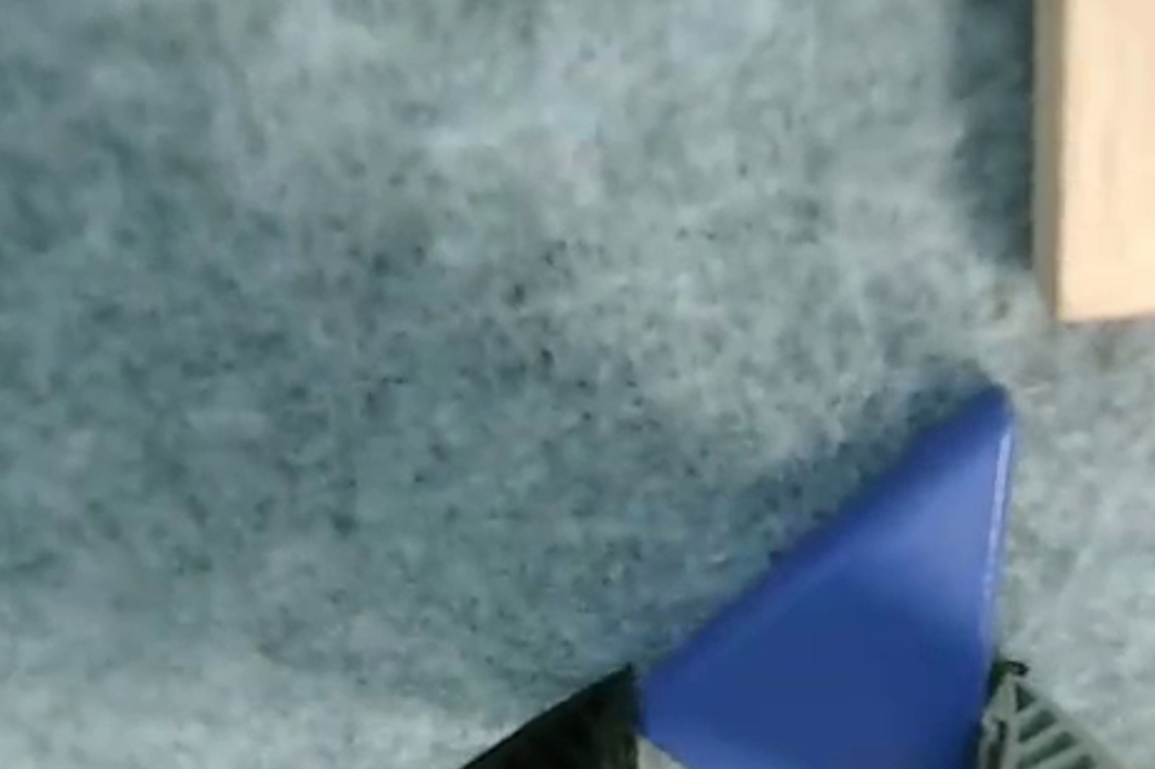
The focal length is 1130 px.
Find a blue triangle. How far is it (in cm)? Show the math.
Location: (828, 697)
Endpoints: (695, 635), (985, 676)
Span in the image = sqrt((985 - 695)^2 + (676 - 635)^2) = 293 px
Physical span: about 2.9 cm
Depth = focal length * physical span / span in the image = 1130 * 2.9 / 293 = 11.2 cm
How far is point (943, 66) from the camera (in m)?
0.087
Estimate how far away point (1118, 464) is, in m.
0.104
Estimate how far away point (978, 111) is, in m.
0.089
